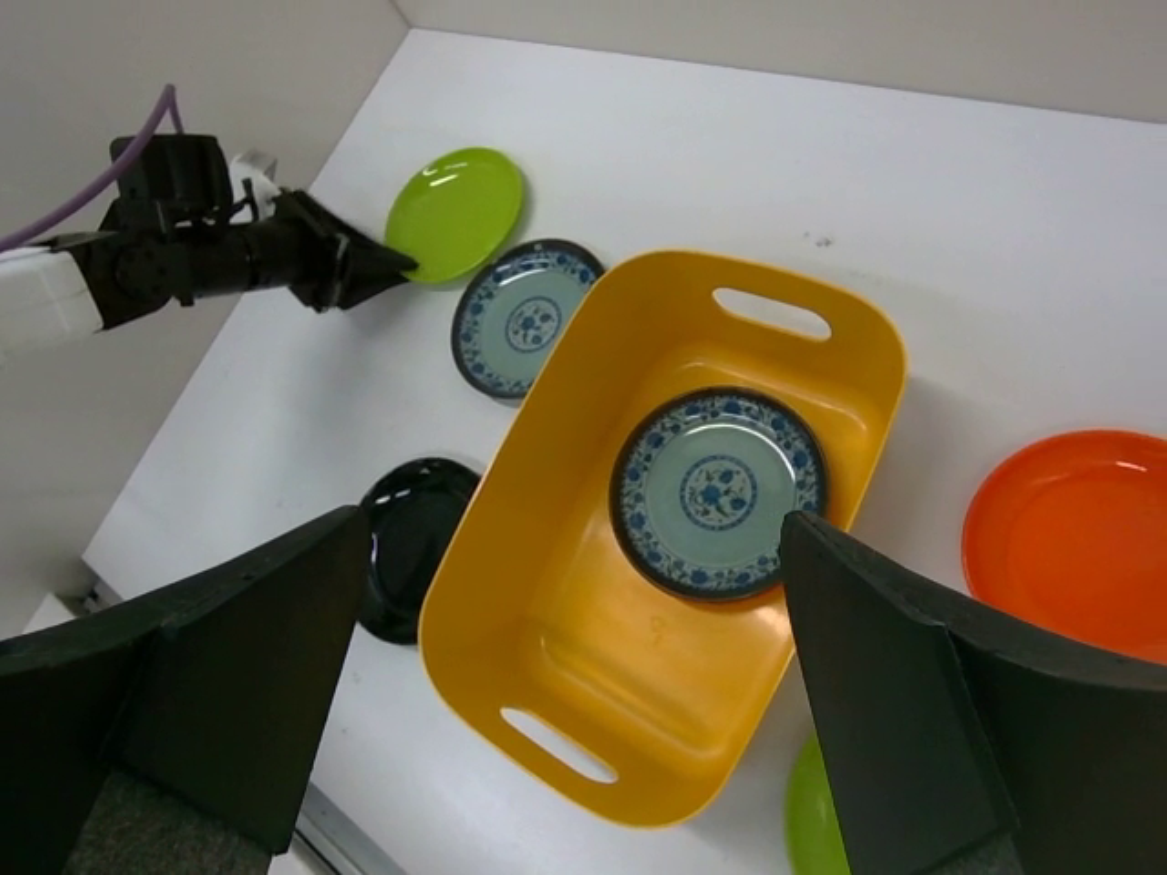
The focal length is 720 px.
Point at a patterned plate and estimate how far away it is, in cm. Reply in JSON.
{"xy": [712, 473], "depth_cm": 49.8}
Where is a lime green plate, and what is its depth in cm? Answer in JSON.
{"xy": [460, 208], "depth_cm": 69.5}
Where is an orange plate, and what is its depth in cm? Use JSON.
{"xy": [1067, 520], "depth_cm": 41.6}
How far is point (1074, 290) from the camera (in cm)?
46.3
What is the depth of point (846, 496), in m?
0.466
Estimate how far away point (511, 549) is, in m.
0.485
